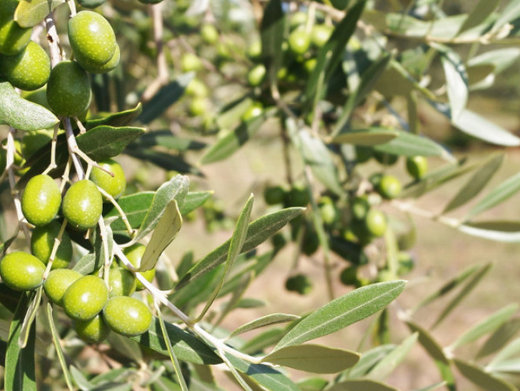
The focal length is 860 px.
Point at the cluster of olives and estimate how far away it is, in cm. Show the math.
Position in the image: (65, 282)
Edge pixels: (44, 174), (107, 334)
Size in the image = √((107 − 44)² + (334 − 174)²) = 172 px
Actual size ≈ 6.4 cm
Depth = focal length × actual size ÷ size in the image = 860 × 6.4 ÷ 172 = 32.0 cm
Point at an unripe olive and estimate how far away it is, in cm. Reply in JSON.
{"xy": [7, 27], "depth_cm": 30.6}
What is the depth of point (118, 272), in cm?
33.7
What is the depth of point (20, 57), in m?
0.313
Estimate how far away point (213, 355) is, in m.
0.352
